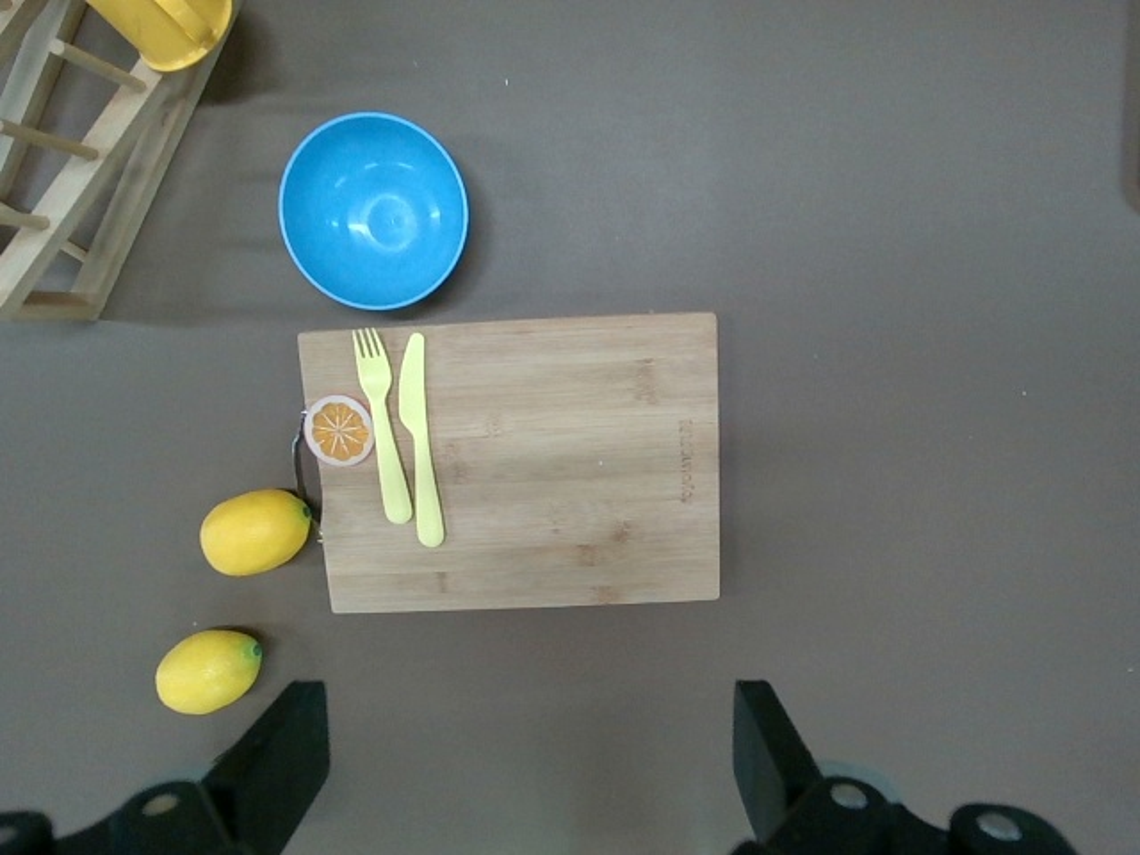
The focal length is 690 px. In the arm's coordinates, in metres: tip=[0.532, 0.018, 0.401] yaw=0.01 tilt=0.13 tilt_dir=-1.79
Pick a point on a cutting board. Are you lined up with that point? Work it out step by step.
Cutting board: at (576, 437)
Where the gripper would land: (577, 406)
Gap right in the picture ~ -0.001 m
Gap up in the picture ~ -0.025 m
Picture right, in the arm's axes = (cos(yaw), sin(yaw)) = (cos(0.01), sin(0.01)) = (1.000, 0.010)
Picture up, in the arm's axes = (-sin(yaw), cos(yaw)) = (-0.010, 1.000)
Move = gap right * picture right + gap up * picture up = -0.001 * (1.000, 0.010) + (-0.025) * (-0.010, 1.000) = (-0.001, -0.025) m
Goal = tip + move = (0.532, 0.018) + (-0.001, -0.025) = (0.531, -0.007) m
Length of the move = sqrt((-0.001)**2 + (-0.025)**2) = 0.025 m
Lined up (within 0.02 m)? 0.025 >= 0.02, so no
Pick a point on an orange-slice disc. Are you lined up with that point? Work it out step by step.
Orange-slice disc: at (339, 423)
Where the gripper would land: (577, 406)
Gap right in the picture ~ -0.191 m
Gap up in the picture ~ -0.009 m
Picture right, in the arm's axes = (cos(yaw), sin(yaw)) = (cos(0.01), sin(0.01)) = (1.000, 0.010)
Picture up, in the arm's axes = (-sin(yaw), cos(yaw)) = (-0.010, 1.000)
Move = gap right * picture right + gap up * picture up = -0.191 * (1.000, 0.010) + (-0.009) * (-0.010, 1.000) = (-0.191, -0.011) m
Goal = tip + move = (0.532, 0.018) + (-0.191, -0.011) = (0.341, 0.007) m
Length of the move = sqrt((-0.191)**2 + (-0.011)**2) = 0.191 m
Lined up (within 0.02 m)? 0.191 >= 0.02, so no
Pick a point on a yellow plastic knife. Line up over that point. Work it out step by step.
Yellow plastic knife: at (414, 390)
Where the gripper would land: (577, 406)
Gap right in the picture ~ -0.129 m
Gap up in the picture ~ 0.015 m
Picture right, in the arm's axes = (cos(yaw), sin(yaw)) = (cos(0.01), sin(0.01)) = (1.000, 0.010)
Picture up, in the arm's axes = (-sin(yaw), cos(yaw)) = (-0.010, 1.000)
Move = gap right * picture right + gap up * picture up = -0.129 * (1.000, 0.010) + 0.015 * (-0.010, 1.000) = (-0.129, 0.014) m
Goal = tip + move = (0.532, 0.018) + (-0.129, 0.014) = (0.403, 0.032) m
Length of the move = sqrt((-0.129)**2 + 0.014**2) = 0.130 m
Lined up before moving (within 0.02 m)? 0.130 >= 0.02, so no
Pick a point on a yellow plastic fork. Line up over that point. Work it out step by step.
Yellow plastic fork: at (374, 369)
Where the gripper would land: (577, 406)
Gap right in the picture ~ -0.158 m
Gap up in the picture ~ 0.033 m
Picture right, in the arm's axes = (cos(yaw), sin(yaw)) = (cos(0.01), sin(0.01)) = (1.000, 0.010)
Picture up, in the arm's axes = (-sin(yaw), cos(yaw)) = (-0.010, 1.000)
Move = gap right * picture right + gap up * picture up = -0.158 * (1.000, 0.010) + 0.033 * (-0.010, 1.000) = (-0.158, 0.031) m
Goal = tip + move = (0.532, 0.018) + (-0.158, 0.031) = (0.374, 0.049) m
Length of the move = sqrt((-0.158)**2 + 0.031**2) = 0.161 m
Lined up before moving (within 0.02 m)? 0.161 >= 0.02, so no
